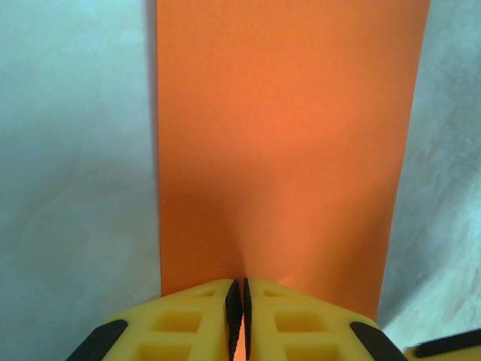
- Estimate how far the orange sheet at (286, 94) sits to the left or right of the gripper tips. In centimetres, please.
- 1.4 centimetres right
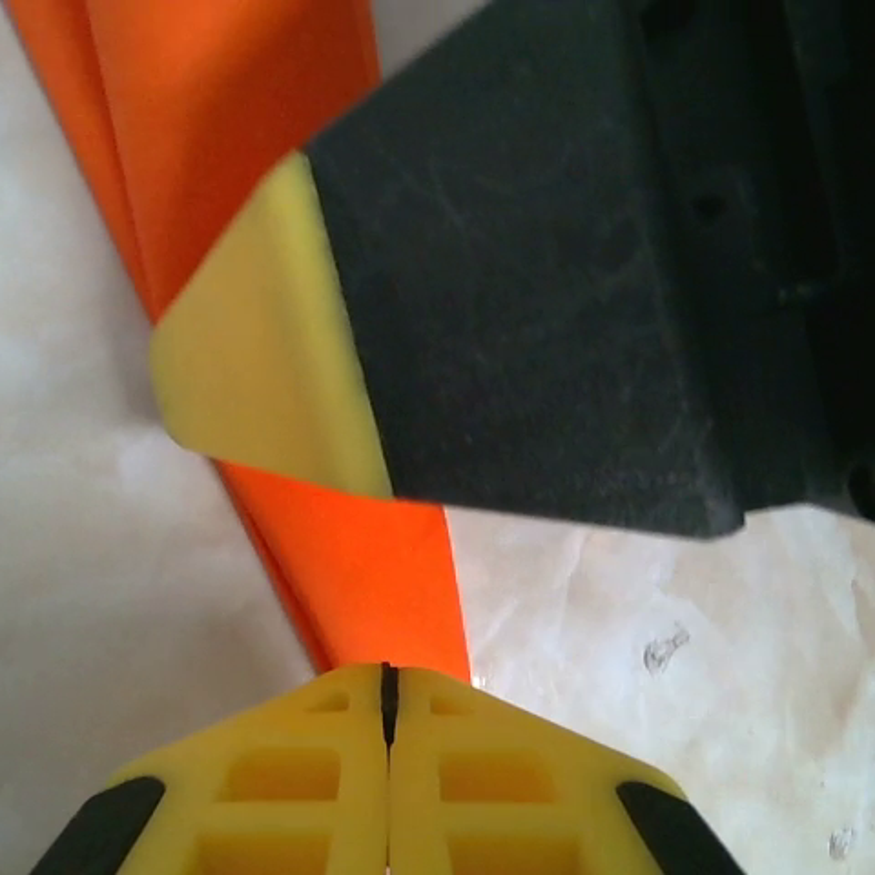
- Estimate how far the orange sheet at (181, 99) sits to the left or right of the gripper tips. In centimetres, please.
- 3.1 centimetres left
